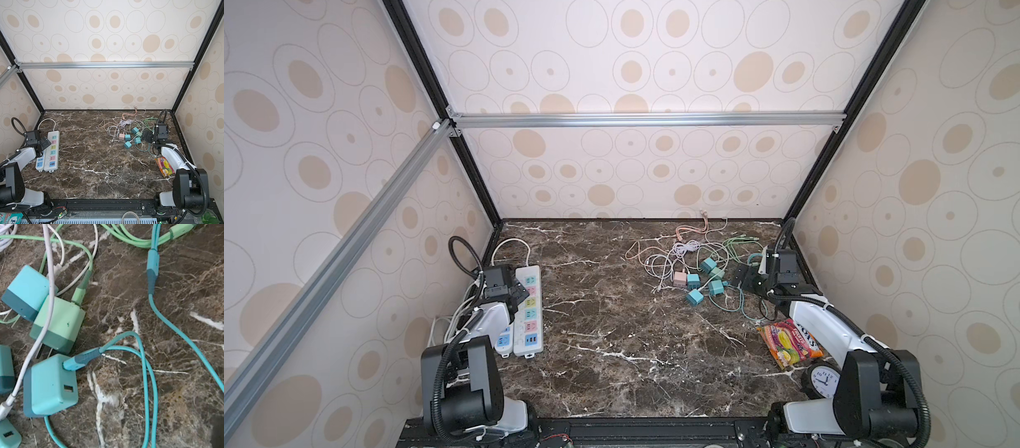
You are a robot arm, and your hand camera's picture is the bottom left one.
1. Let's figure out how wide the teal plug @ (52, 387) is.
The width of the teal plug @ (52, 387) is 49 millimeters.
